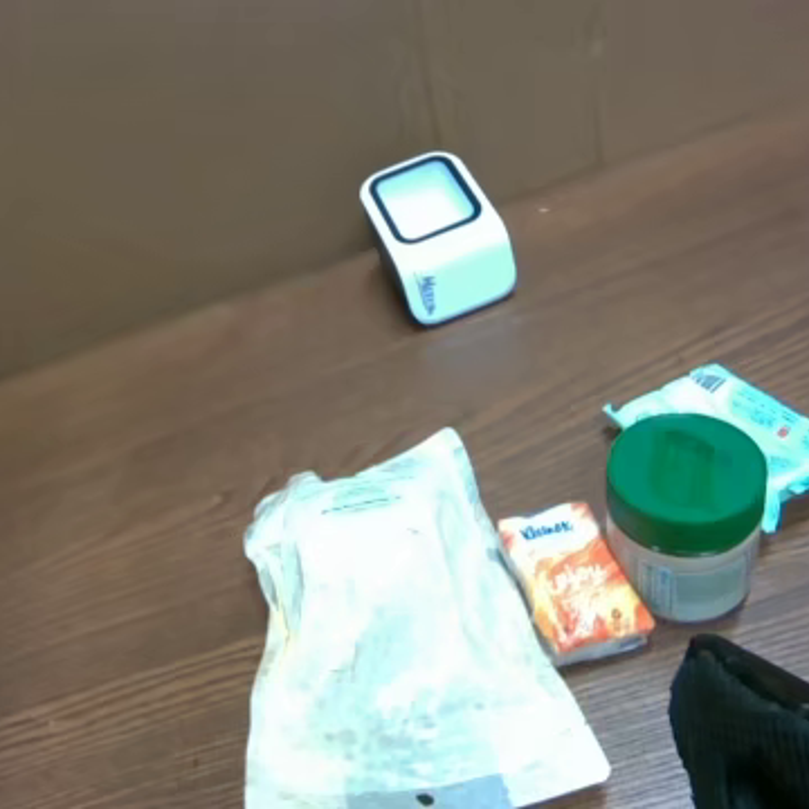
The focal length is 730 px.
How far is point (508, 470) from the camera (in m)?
0.460
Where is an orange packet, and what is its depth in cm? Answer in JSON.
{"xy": [592, 614], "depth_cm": 34.6}
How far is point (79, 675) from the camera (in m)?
0.439
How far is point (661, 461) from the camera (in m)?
0.330
